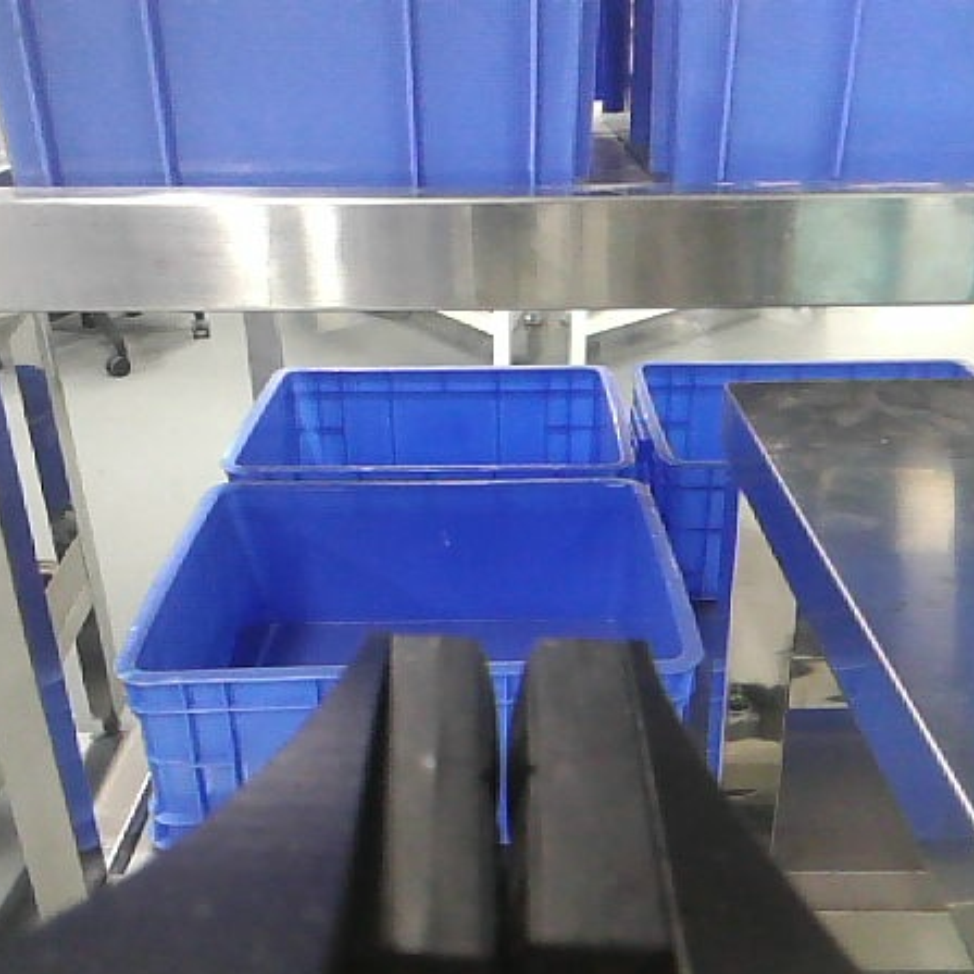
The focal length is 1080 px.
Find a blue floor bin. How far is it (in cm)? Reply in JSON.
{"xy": [285, 570], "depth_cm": 103.4}
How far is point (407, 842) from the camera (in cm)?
8.7
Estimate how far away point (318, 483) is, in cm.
100.5
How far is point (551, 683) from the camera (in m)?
0.104
